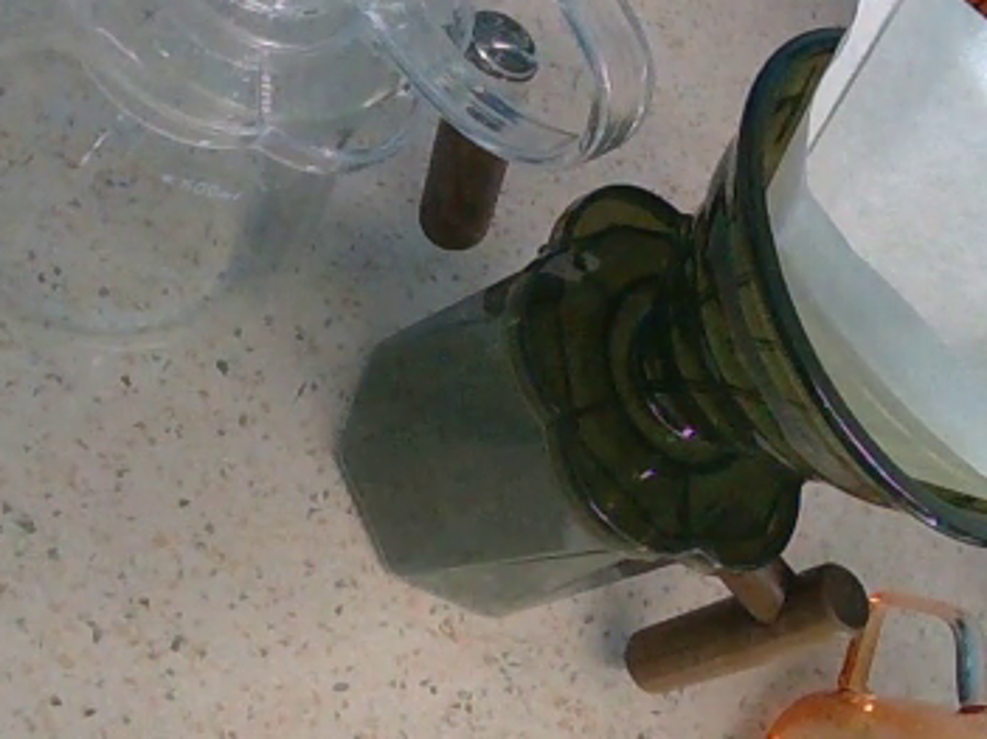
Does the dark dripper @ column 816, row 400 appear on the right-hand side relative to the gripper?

Yes

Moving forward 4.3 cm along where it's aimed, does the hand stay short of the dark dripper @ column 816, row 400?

Yes

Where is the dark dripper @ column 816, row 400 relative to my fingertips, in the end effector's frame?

5.3 cm right, 2.9 cm down and 8.3 cm forward

